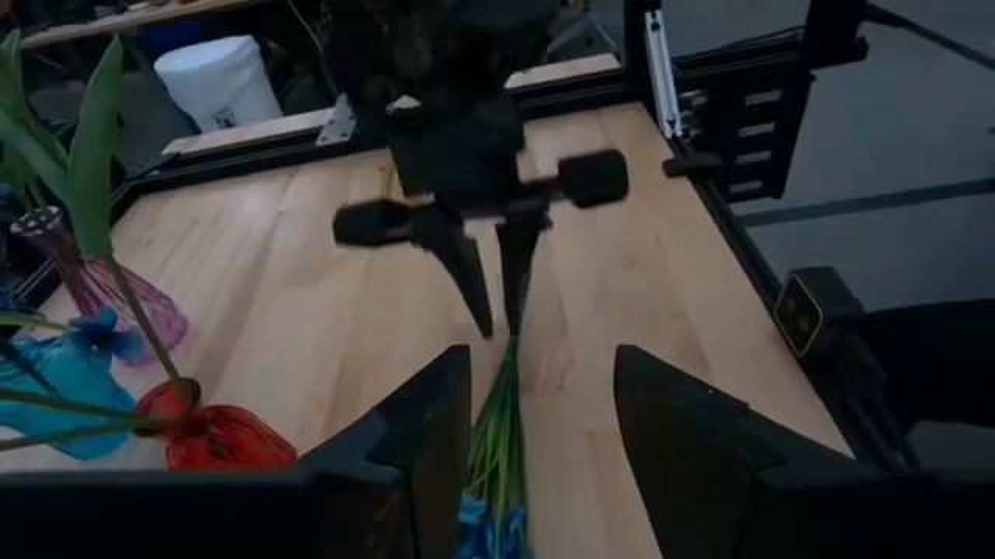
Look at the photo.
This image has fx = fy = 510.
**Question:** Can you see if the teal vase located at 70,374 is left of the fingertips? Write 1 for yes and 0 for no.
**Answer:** 1

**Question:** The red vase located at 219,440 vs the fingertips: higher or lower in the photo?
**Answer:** lower

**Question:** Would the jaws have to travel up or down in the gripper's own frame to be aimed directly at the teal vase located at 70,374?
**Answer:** down

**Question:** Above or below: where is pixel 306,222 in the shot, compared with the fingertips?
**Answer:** above

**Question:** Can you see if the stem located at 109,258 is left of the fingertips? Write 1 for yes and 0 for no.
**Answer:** 1

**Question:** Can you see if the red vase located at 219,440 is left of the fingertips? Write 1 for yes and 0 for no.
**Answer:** 1

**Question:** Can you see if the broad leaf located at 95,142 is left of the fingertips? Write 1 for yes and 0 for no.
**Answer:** 1

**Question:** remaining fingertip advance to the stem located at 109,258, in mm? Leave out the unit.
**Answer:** 139

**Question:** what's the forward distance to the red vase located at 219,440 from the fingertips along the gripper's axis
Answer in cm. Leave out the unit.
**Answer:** 14.7

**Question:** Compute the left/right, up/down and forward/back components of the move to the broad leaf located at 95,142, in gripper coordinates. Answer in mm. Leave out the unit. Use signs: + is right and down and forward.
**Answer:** -196, -39, 140

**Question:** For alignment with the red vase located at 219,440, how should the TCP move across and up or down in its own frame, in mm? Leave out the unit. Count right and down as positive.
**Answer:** -175, 131

